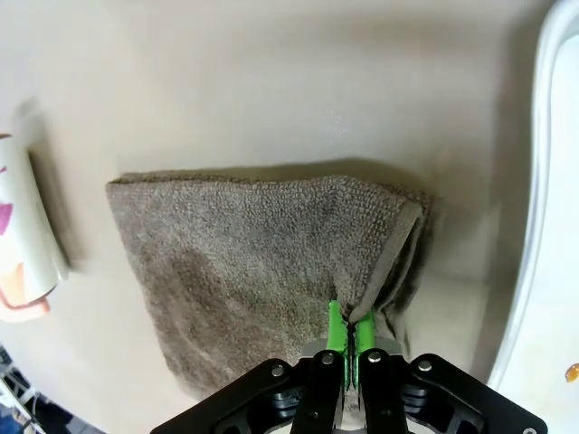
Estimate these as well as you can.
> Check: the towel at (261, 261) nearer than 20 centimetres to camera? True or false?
True.
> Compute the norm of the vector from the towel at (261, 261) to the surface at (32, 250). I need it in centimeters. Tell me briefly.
Approximately 16.5 centimetres.
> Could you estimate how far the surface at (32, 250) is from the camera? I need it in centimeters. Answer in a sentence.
Its depth is about 17.9 centimetres.
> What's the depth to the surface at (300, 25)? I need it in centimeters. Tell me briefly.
About 10.9 centimetres.
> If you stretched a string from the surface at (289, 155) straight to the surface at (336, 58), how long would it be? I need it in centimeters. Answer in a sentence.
They're about 4.4 centimetres apart.
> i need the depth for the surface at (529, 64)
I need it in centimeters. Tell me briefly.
Close to 8.7 centimetres.
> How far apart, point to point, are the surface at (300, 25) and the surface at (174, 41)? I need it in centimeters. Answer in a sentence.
I'd say 5.7 centimetres.
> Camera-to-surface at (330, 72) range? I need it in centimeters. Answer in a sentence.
It's about 11.4 centimetres away.
